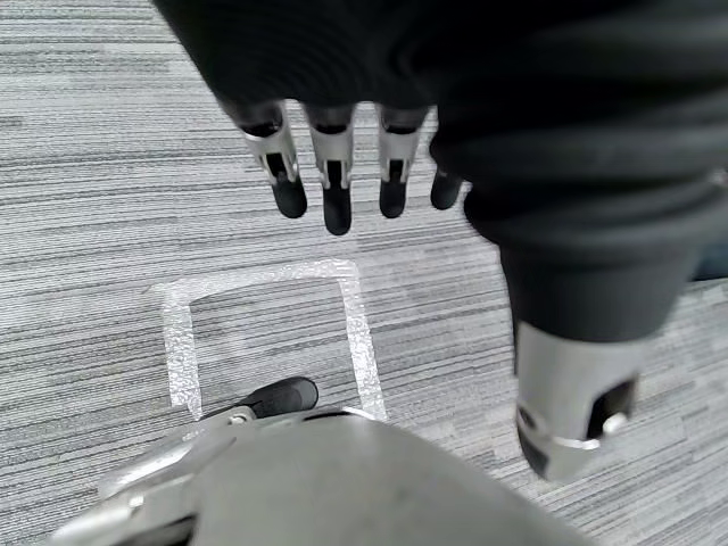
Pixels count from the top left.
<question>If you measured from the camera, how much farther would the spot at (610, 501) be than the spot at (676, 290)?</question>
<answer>60 cm</answer>
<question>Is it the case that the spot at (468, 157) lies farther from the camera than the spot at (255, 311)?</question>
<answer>no</answer>
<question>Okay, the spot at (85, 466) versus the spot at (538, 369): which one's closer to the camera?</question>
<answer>the spot at (538, 369)</answer>
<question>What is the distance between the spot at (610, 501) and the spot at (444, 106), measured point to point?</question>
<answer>86 cm</answer>
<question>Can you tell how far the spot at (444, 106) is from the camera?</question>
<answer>5 cm</answer>
